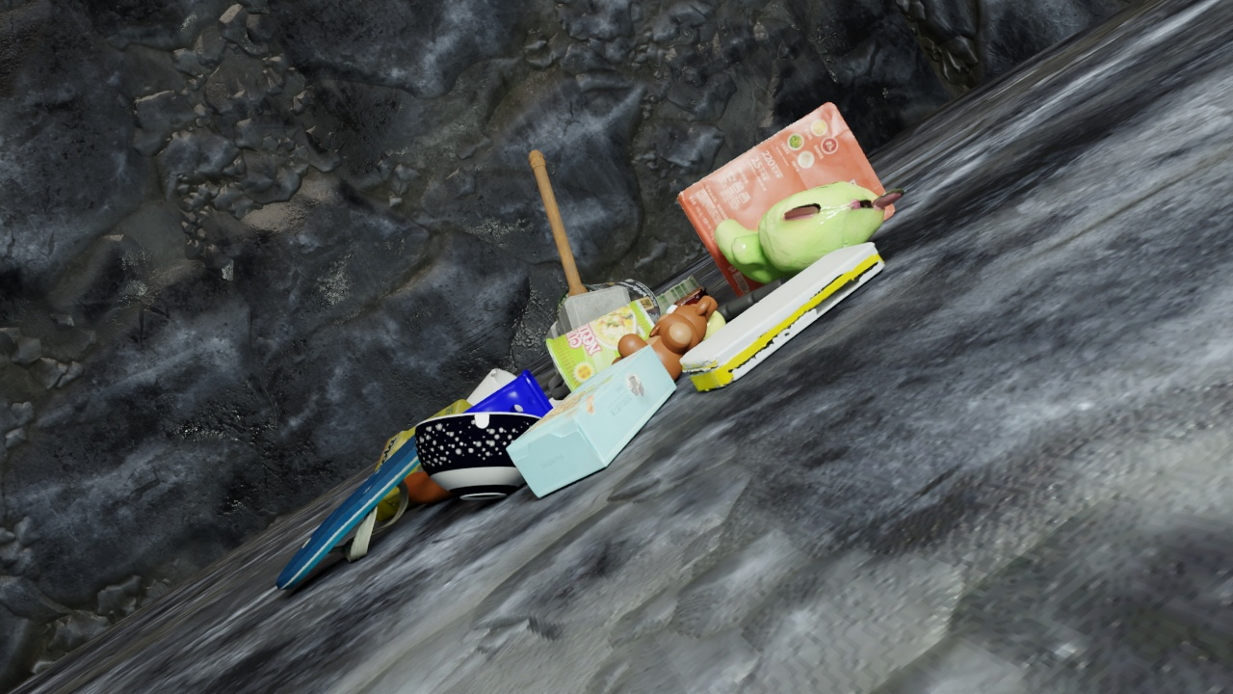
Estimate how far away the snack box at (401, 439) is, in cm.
116.7
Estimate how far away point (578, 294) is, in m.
1.14
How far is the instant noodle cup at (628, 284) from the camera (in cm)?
131.1
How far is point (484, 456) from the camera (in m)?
0.78
